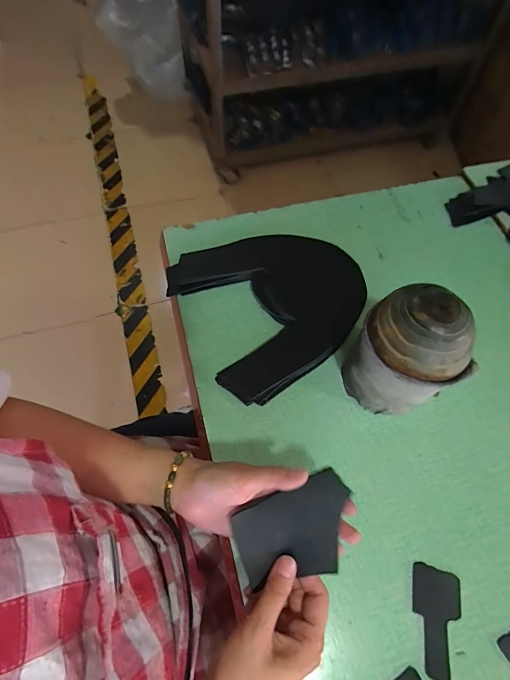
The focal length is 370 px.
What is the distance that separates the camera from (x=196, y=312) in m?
0.50

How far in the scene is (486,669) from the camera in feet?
1.13

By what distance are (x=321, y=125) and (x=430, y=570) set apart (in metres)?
1.59

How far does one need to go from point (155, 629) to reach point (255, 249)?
440mm

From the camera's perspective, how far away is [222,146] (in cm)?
157.2

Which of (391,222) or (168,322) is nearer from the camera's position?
(391,222)

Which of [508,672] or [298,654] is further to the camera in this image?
[508,672]

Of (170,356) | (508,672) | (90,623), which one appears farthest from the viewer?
(170,356)

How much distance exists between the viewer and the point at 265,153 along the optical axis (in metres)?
1.57

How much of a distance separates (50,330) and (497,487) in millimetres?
1333

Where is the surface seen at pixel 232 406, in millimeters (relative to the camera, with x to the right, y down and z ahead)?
(-28, 81, 450)

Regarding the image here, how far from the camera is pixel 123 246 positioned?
4.840 ft

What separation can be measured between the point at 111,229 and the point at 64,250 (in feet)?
0.69

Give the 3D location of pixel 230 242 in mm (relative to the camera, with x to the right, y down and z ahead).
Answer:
(-36, -146, 547)

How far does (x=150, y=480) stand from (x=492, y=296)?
0.51 meters

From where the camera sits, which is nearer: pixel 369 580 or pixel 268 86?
pixel 369 580

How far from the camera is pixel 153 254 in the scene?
1.43m

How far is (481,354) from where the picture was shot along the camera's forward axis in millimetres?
492

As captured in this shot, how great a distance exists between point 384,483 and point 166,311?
3.536ft

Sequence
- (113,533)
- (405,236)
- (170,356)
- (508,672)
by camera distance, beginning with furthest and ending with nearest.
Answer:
1. (170,356)
2. (405,236)
3. (508,672)
4. (113,533)

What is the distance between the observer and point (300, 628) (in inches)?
11.58

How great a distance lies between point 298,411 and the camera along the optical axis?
1.468 ft

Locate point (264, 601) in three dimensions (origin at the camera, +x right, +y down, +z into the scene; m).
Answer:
(0.008, 0.210, 0.293)
